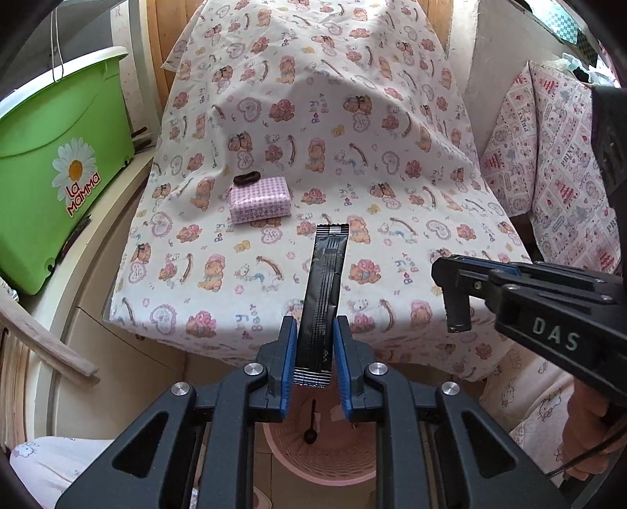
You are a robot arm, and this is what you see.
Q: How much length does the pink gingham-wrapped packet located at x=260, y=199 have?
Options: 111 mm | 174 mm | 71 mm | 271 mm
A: 71 mm
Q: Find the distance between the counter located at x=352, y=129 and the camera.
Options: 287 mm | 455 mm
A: 287 mm
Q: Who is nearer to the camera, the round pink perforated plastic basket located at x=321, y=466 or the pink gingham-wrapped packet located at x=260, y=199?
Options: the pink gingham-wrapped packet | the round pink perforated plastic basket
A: the pink gingham-wrapped packet
